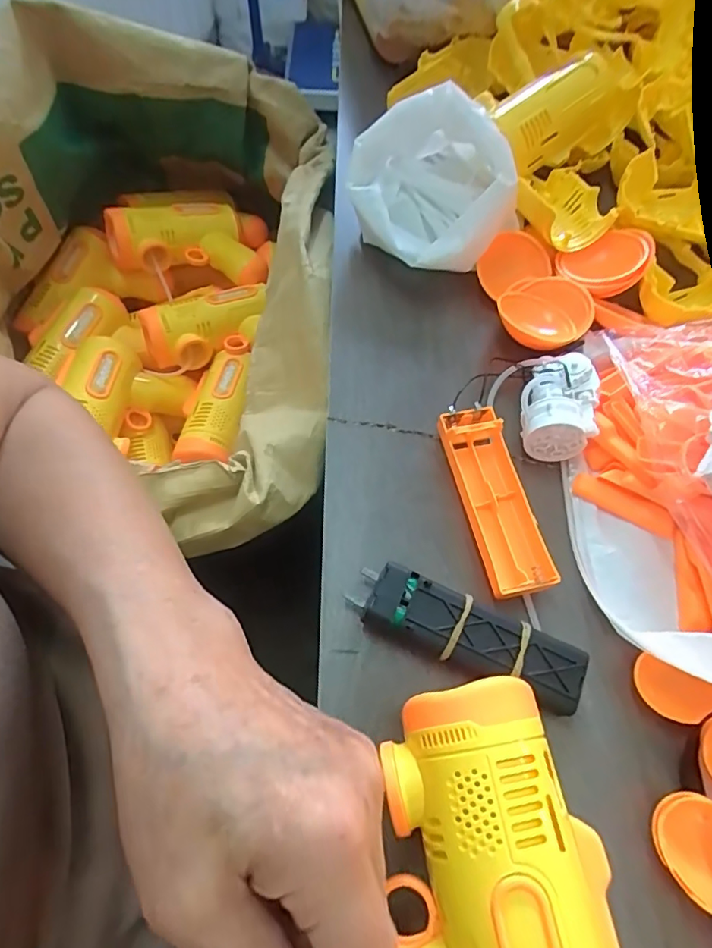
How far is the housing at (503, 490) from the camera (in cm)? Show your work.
Edge pixels: (466, 409), (528, 593)
Real span ≈ 11.0 cm
Span in pixels = √((528 − 466)² + (593 − 409)²) = 194 px
Focal length ≈ 530 px
Depth = focal length × real span ÷ span in pixels = 530 × 11.0 ÷ 194 = 30.1 cm
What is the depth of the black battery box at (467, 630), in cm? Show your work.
Edge pixels: (346, 597), (579, 702)
Real span ≈ 12.9 cm
Span in pixels = √((579 − 346)² + (702 − 597)²) = 256 px
Depth = focal length × real span ÷ span in pixels = 530 × 12.9 ÷ 256 = 26.7 cm
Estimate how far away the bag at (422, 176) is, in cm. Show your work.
Edge pixels: (444, 82), (444, 271)
Real span ≈ 13.6 cm
Span in pixels = 271 − 82 = 189 px
Depth = focal length × real span ÷ span in pixels = 530 × 13.6 ÷ 189 = 38.1 cm
